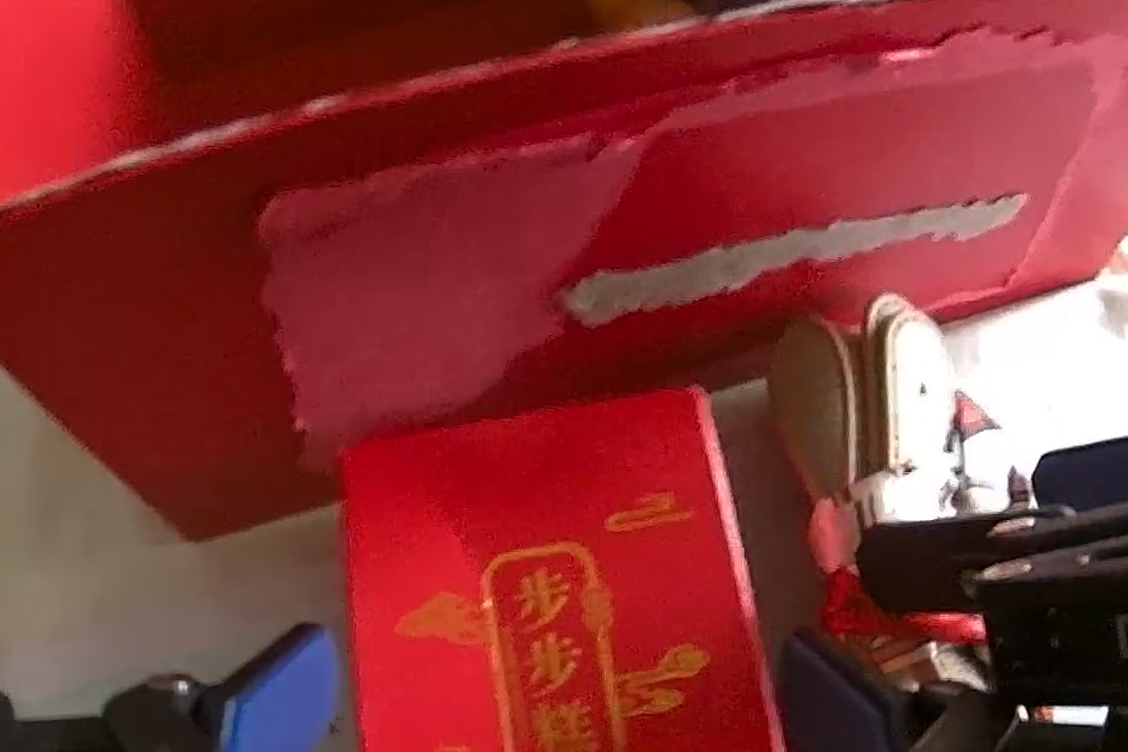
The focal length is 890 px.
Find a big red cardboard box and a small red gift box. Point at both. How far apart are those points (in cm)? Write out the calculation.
Big red cardboard box: pixel (289, 160), depth ~ 11.5 cm
Small red gift box: pixel (562, 689), depth ~ 16.4 cm
Difference in the image plane ~ 9.5 cm
Depth difference = 16.4 - 11.5 = 4.9 cm
Total distance = sqrt(difference in the image plane**2 + depth difference**2) = sqrt(9.5**2 + 4.9**2) = 10.7 cm
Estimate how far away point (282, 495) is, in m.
0.204
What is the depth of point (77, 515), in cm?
21.9
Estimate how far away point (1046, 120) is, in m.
0.159
